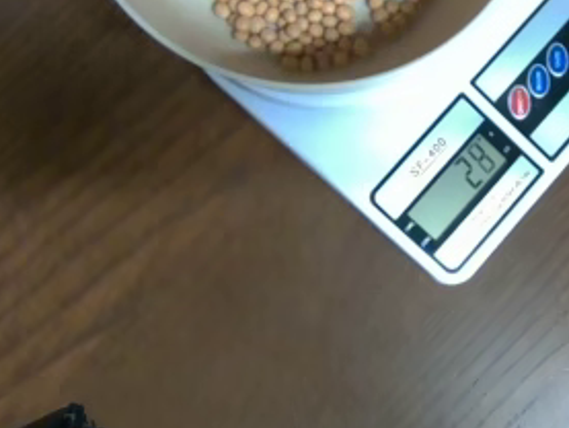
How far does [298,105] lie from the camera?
313 mm

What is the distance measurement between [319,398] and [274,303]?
0.05 meters

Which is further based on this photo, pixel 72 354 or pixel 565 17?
pixel 72 354

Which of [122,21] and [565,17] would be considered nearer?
[565,17]

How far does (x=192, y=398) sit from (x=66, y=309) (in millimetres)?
72

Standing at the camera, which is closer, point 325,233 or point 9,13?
point 325,233

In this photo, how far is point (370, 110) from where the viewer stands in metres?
0.31

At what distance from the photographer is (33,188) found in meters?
0.35

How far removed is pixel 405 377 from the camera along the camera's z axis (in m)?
0.32

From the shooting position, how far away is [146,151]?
1.128 ft

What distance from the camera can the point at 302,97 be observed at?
1.008 feet

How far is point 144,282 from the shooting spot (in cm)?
33.9

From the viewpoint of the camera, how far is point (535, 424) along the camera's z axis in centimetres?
31.0

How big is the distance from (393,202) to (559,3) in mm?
127

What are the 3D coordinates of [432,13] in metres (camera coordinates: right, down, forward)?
(0.064, -0.087, 0.283)

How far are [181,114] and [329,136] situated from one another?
0.255 ft

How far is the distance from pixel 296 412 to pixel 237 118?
146mm

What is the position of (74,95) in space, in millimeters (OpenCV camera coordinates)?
(-98, -57, 350)

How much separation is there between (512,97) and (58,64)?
0.22 meters

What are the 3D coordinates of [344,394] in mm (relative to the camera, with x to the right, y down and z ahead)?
(30, 87, 323)

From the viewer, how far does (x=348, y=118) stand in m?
0.31
